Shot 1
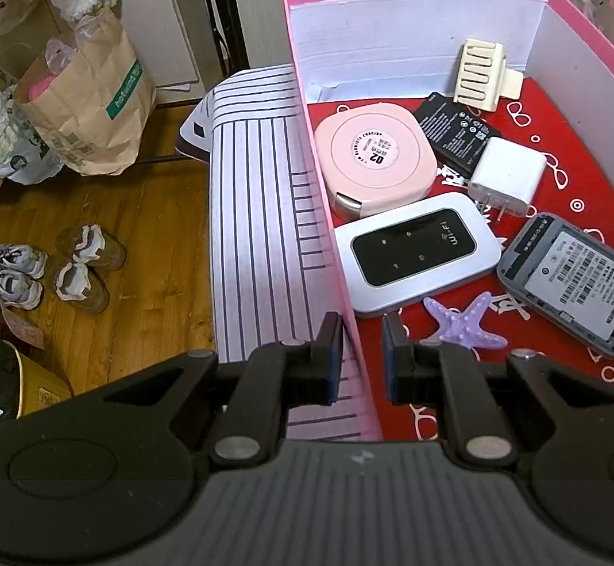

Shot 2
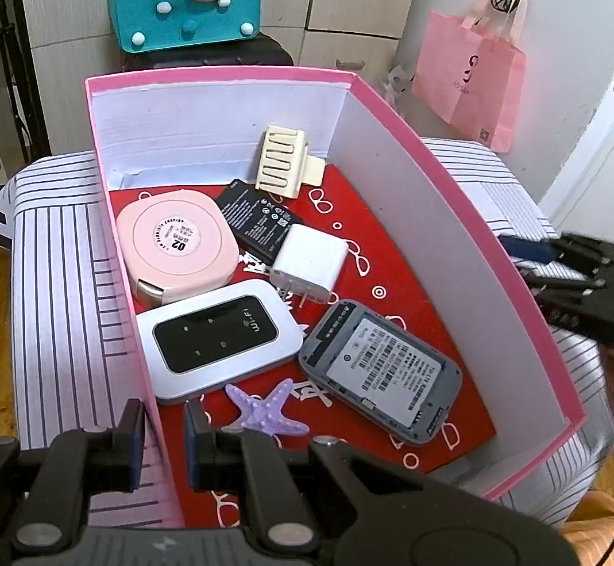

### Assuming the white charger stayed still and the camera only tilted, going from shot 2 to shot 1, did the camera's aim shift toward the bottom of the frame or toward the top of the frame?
toward the bottom of the frame

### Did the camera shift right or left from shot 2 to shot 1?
left

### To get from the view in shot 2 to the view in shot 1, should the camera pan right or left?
left

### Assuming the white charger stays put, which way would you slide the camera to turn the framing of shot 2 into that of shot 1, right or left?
left

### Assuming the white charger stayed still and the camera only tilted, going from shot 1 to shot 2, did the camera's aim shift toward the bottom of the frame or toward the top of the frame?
toward the top of the frame

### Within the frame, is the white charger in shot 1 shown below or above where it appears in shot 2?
above

